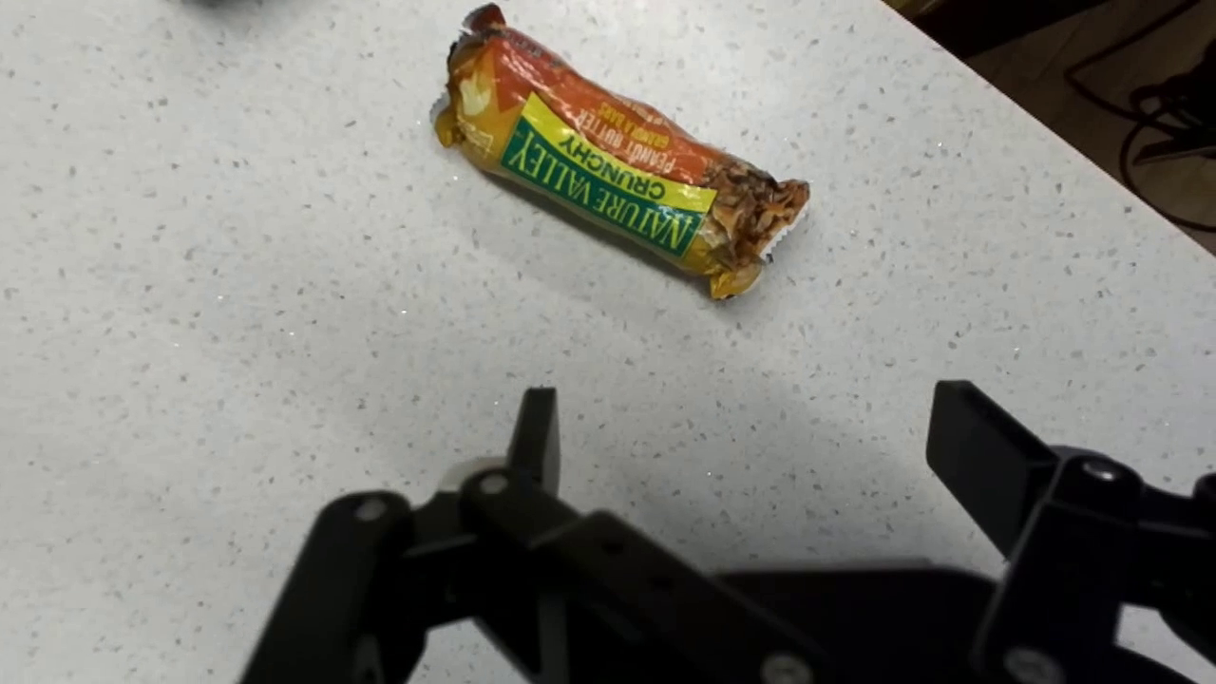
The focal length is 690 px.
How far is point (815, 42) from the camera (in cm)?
23.7
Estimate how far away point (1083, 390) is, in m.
0.259
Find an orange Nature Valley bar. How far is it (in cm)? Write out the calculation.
Pixel: (608, 170)
Edges: (447, 64), (773, 250)
Apparent size = √((773 − 447)² + (250 − 64)²) = 375 px
True size ≈ 11.9 cm
Depth = focal length × true size ÷ apparent size = 690 × 11.9 ÷ 375 = 21.9 cm
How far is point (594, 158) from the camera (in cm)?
21.5
